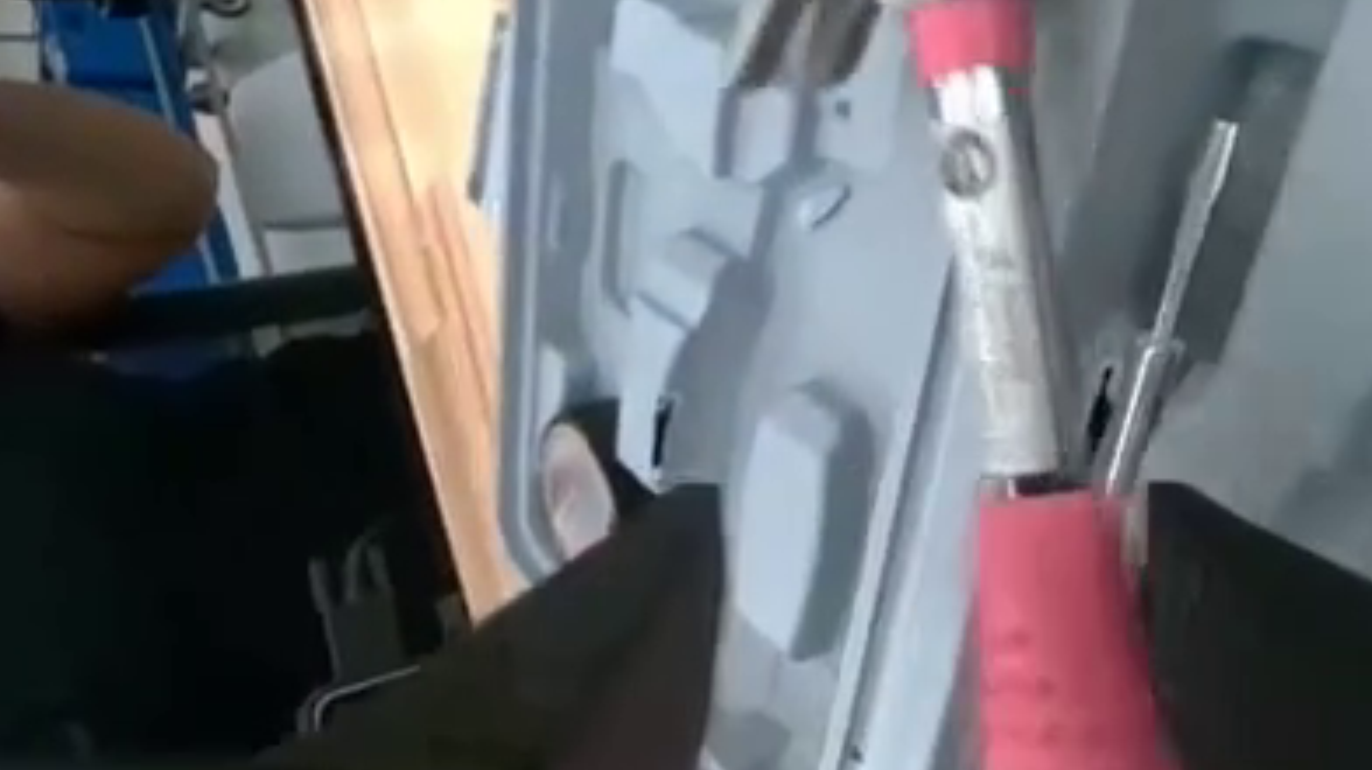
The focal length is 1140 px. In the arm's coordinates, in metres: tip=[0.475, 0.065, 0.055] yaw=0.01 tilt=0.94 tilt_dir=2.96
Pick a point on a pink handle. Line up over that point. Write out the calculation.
Pink handle: at (1041, 677)
Going straight down, the gripper lands at: (960, 514)
Offset right in the picture ≈ 0.013 m
Offset up in the picture ≈ -0.010 m
Picture right, in the arm's axes = (cos(yaw), sin(yaw)) = (cos(0.01), sin(0.01)) = (1.000, 0.010)
Picture up, in the arm's axes = (-sin(yaw), cos(yaw)) = (-0.010, 1.000)
Move = offset right * picture right + offset up * picture up = 0.013 * (1.000, 0.010) + (-0.010) * (-0.010, 1.000) = (0.013, -0.010) m
New position = tip + move = (0.475, 0.065) + (0.013, -0.010) = (0.488, 0.055) m
Distance to move = sqrt(0.013^2 + (-0.010)^2) = 0.016 m
Already lined up (within 0.02 m)? 0.016 < 0.02, so yes
